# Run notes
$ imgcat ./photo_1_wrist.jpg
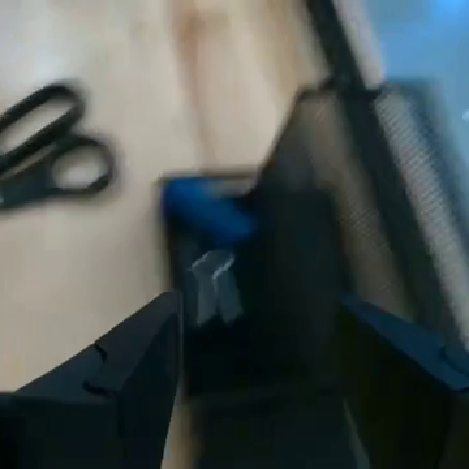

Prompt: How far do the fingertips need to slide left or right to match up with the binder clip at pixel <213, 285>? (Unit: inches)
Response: Approximately 0.6 inches left.

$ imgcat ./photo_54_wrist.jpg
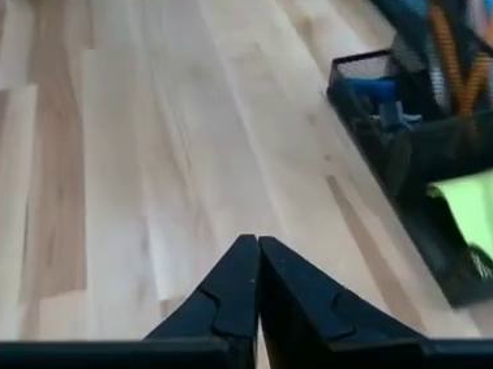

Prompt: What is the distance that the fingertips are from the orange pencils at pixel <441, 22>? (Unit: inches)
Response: 10.5 inches.

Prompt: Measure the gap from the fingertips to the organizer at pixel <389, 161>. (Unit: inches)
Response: 8.6 inches away.

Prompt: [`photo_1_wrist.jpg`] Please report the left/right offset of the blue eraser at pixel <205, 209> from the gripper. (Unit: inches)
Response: About 0.7 inches left.

